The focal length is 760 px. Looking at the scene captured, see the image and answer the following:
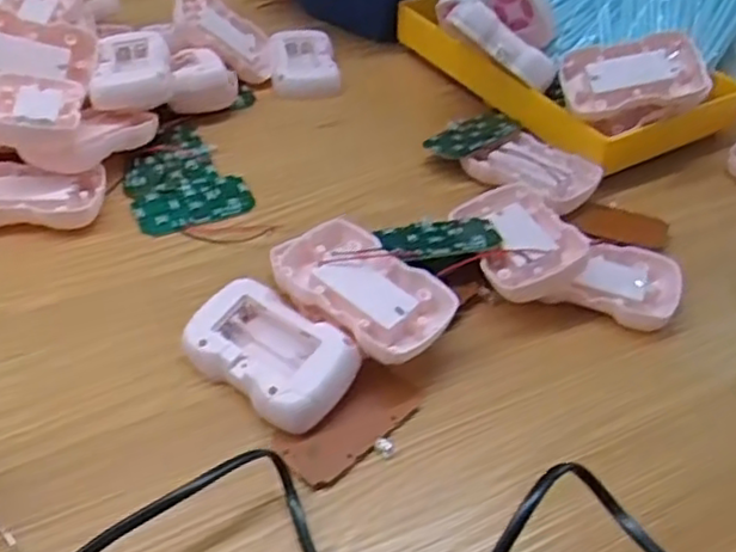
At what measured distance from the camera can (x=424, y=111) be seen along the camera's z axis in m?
0.570

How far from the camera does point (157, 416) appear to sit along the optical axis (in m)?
0.369

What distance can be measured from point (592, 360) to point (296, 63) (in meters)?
0.335

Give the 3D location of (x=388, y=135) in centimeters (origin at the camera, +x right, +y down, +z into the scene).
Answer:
(1.5, -10.1, 54.7)

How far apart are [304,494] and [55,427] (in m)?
0.124

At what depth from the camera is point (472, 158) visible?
1.674 ft

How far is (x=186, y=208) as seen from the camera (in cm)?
47.5

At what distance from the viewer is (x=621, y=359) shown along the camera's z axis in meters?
0.404

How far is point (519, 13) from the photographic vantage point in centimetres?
53.4

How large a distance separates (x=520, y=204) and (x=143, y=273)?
0.736 ft

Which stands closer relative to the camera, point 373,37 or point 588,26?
point 588,26

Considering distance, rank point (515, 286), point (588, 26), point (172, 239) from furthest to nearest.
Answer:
point (588, 26), point (172, 239), point (515, 286)

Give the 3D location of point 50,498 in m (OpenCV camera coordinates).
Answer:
(-0.138, 0.096, 0.332)

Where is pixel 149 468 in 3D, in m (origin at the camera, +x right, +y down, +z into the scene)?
(-0.099, 0.088, 0.348)

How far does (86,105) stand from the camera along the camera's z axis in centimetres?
49.6

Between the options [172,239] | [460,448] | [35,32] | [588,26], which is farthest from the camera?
[588,26]

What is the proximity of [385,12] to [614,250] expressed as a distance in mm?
304

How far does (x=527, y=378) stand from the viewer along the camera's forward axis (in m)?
0.390

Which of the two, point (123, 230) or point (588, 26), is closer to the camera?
point (123, 230)

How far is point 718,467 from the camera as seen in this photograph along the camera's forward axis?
371 mm

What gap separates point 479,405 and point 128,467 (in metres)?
0.168

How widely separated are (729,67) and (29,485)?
1.761 ft

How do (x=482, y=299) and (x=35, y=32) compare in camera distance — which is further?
(x=35, y=32)
